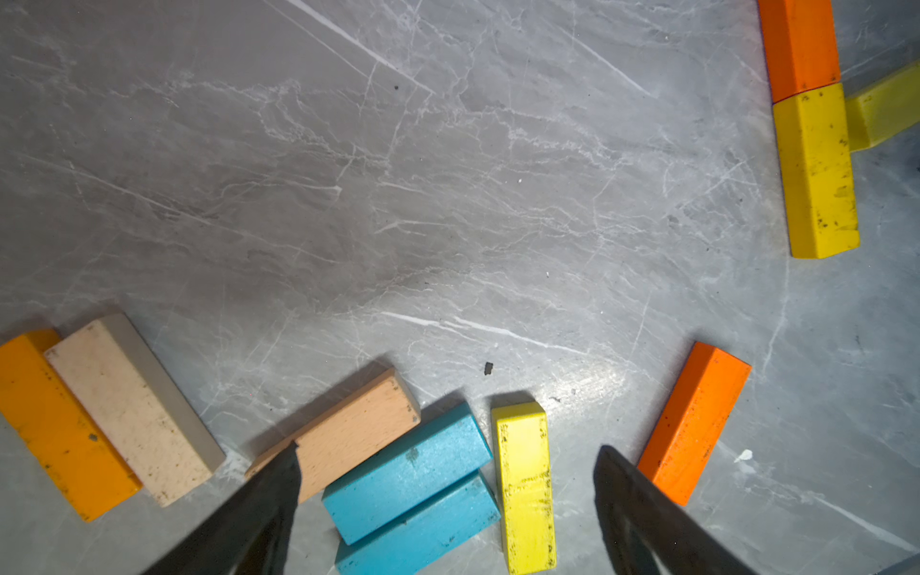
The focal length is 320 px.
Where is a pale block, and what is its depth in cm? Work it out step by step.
Location: (134, 409)
Edge pixels: (80, 329), (197, 486)
Size in pixels = sqrt((197 - 80)^2 + (486 - 329)^2) = 196 px
True size ≈ 8.9 cm
Distance from the camera = focal length * true size / size in pixels = 320 * 8.9 / 196 = 14.5 cm
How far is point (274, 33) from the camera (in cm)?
16.2
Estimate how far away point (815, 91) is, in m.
0.182
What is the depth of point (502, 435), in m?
0.178
